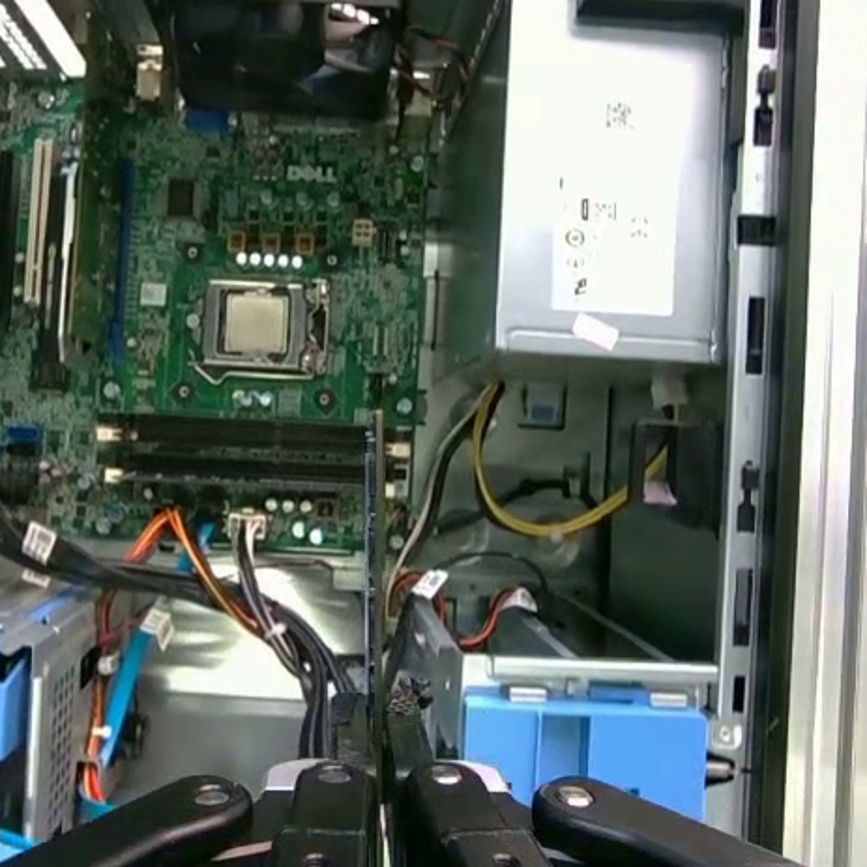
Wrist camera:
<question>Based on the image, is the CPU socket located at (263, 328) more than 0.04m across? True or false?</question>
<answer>True</answer>
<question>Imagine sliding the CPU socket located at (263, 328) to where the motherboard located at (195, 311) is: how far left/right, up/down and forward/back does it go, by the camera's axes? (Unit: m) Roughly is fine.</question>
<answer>Left by 0.04m / up by 0.01m / forward by 0.00m</answer>
